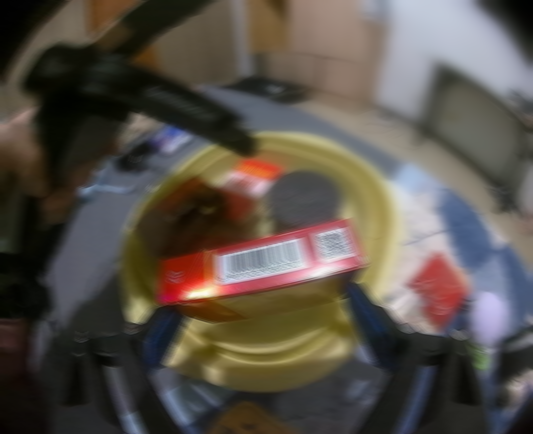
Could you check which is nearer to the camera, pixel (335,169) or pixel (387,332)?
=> Pixel (387,332).
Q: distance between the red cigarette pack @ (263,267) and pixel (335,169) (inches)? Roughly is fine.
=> Best guess: 6 inches.
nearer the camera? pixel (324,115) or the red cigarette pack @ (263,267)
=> The nearer one is the red cigarette pack @ (263,267).
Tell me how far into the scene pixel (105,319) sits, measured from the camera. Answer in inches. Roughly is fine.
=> About 6 inches from the camera.
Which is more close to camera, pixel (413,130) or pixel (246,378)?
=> Pixel (246,378) is in front.
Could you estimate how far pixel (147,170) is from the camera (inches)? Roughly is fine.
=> Somewhere near 11 inches.
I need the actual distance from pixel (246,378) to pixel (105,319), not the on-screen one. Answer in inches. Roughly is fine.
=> My estimate is 7 inches.
